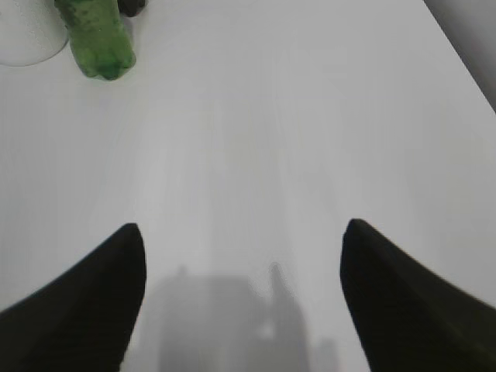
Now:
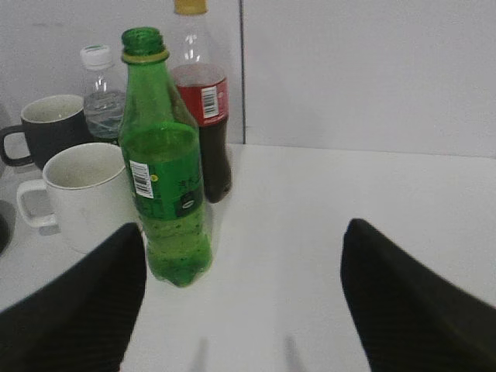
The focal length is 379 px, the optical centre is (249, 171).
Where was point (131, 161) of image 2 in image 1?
out of view
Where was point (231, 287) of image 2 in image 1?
[156, 78]
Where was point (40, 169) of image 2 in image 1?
out of view
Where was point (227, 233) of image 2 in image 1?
[147, 41]
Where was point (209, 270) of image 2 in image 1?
[134, 66]
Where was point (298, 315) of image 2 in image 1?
[214, 89]
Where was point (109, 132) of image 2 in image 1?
out of view
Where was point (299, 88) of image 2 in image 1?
out of view
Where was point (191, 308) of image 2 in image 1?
[123, 95]
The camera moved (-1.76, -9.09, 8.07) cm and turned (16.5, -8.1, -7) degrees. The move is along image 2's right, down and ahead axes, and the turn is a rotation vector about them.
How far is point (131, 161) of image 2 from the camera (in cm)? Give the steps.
Same point in image 1: out of view, so can't triangulate
Estimated depth ~ 27.0 cm
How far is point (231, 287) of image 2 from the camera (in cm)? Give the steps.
Same point in image 1: (156, 78)
Lens distortion: small
Corrected for the turn = (156, 78) rotated by (-16.5, 8.1, 7) degrees = (218, 183)
Disparity in y = 183 - 287 = -104 px
Pixels from centre = 183 - 171 = 12 px
Depth = (focal length * move down - pixels from centre * move ahead) / disparity = (379 * (-9.09) - 12 * 8.07) / (-104) = (-3445.11 - 96.84) / (-104) = -3541.95 / (-104) = 34.1 cm
